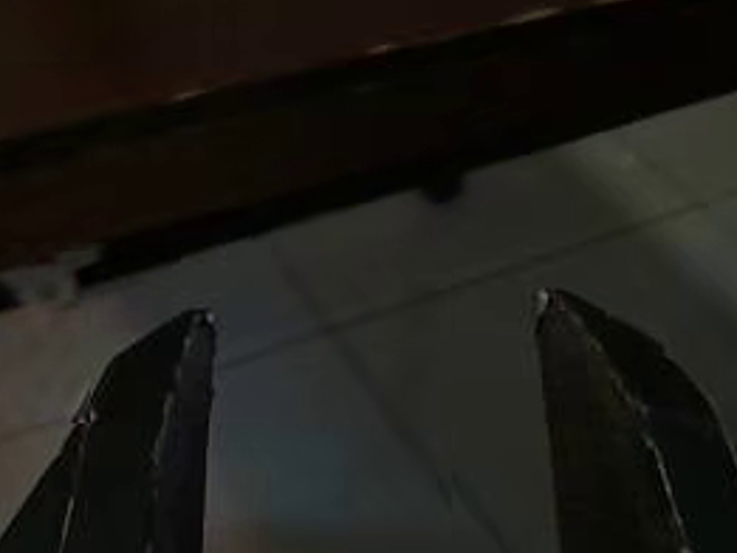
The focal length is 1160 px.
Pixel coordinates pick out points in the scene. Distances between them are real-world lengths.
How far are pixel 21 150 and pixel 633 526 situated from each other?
335mm

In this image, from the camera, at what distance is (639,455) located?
88 mm

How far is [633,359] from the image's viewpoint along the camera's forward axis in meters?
0.10

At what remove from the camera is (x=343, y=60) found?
0.43m

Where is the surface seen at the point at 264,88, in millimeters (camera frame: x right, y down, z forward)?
(-38, -69, 420)

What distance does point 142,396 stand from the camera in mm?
93

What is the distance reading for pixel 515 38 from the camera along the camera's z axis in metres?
0.46

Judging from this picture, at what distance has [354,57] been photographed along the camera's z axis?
1.422 feet

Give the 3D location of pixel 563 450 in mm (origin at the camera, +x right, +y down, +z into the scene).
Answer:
(17, 16, 107)

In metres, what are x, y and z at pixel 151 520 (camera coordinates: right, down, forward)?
(-0.015, 0.017, 0.081)

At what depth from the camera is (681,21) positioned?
19.99 inches

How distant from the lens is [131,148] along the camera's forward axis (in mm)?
406

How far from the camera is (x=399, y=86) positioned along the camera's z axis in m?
0.45
